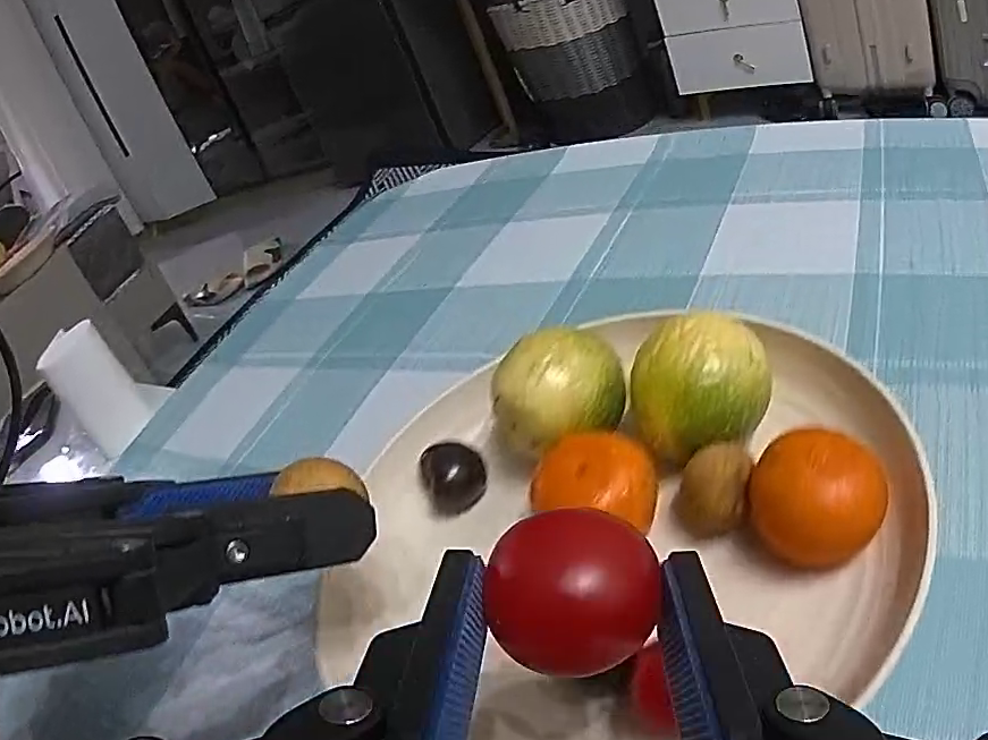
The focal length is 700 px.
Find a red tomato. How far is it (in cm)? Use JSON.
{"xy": [574, 592], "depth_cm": 11.6}
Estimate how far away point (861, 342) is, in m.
0.28
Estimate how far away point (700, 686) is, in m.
0.09
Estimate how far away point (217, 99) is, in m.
2.47
